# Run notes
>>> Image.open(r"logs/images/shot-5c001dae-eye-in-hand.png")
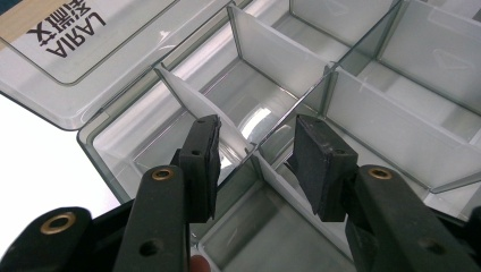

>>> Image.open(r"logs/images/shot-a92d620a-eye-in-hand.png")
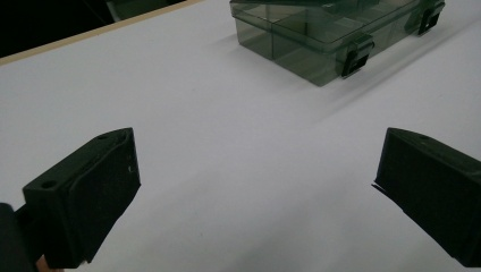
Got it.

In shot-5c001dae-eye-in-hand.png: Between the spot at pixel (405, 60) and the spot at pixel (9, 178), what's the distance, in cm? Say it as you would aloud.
twenty-five centimetres
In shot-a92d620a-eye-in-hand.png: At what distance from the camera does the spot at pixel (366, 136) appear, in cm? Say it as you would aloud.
eighteen centimetres
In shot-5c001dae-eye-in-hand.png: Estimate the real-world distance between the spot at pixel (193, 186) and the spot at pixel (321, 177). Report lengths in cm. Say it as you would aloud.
three centimetres
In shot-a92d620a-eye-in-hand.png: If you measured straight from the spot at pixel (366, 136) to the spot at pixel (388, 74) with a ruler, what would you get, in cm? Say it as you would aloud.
nine centimetres
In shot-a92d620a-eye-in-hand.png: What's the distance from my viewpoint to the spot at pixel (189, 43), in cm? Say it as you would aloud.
thirty-one centimetres
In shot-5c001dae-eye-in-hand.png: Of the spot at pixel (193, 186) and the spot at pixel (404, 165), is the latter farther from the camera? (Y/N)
Y
